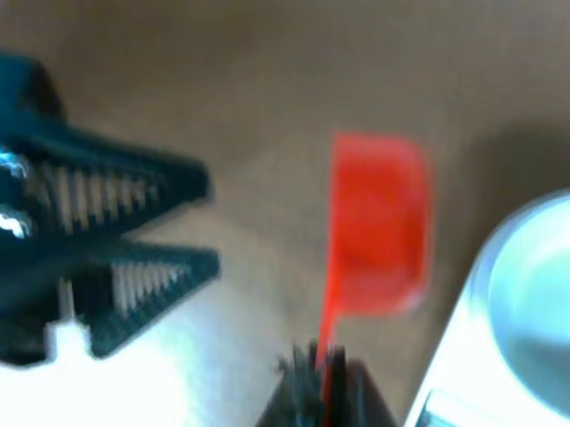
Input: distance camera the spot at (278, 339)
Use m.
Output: Close to 0.368 m.
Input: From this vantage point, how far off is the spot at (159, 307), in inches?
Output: The spot at (159, 307) sits about 9.7 in away.
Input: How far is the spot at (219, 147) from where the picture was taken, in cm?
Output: About 44.2 cm from the camera.
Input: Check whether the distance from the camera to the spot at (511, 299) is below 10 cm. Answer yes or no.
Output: No.
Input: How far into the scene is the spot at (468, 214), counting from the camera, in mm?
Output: Somewhere near 323 mm.
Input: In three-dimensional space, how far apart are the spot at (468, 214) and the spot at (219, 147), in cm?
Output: About 24.1 cm, straight-line.
